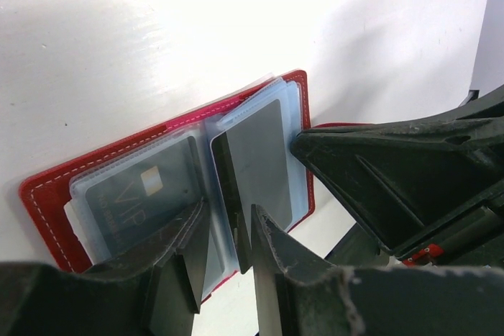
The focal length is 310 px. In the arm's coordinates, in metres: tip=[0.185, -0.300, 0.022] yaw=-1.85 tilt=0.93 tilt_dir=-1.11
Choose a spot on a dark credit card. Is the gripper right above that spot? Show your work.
Dark credit card: pixel (137, 199)
Spot straight below the gripper: (225, 207)
Error right in the picture ≈ -0.041 m
Error up in the picture ≈ 0.014 m
Picture right, in the arm's axes = (cos(yaw), sin(yaw)) = (cos(-1.85), sin(-1.85)) = (-0.276, -0.961)
Picture up, in the arm's axes = (-sin(yaw), cos(yaw)) = (0.961, -0.276)
Move = error right × picture right + error up × picture up = -0.041 × (-0.276, -0.961) + 0.014 × (0.961, -0.276) = (0.025, 0.036) m
New position = tip + move = (0.185, -0.300) + (0.025, 0.036) = (0.210, -0.264) m
Length of the move = √(0.025² + 0.036²) = 0.044 m
Lined up (within 0.02 m)? 0.044 ≥ 0.02, so no
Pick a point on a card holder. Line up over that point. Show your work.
Card holder: pixel (120, 178)
Spot straight below the gripper: (225, 207)
Error right in the picture ≈ -0.046 m
Error up in the picture ≈ 0.024 m
Picture right, in the arm's axes = (cos(yaw), sin(yaw)) = (cos(-1.85), sin(-1.85)) = (-0.276, -0.961)
Picture up, in the arm's axes = (-sin(yaw), cos(yaw)) = (0.961, -0.276)
Move = error right × picture right + error up × picture up = -0.046 × (-0.276, -0.961) + 0.024 × (0.961, -0.276) = (0.036, 0.038) m
New position = tip + move = (0.185, -0.300) + (0.036, 0.038) = (0.221, -0.262) m
Length of the move = √(0.036² + 0.038²) = 0.052 m
Already lined up (within 0.02 m)? 0.052 ≥ 0.02, so no
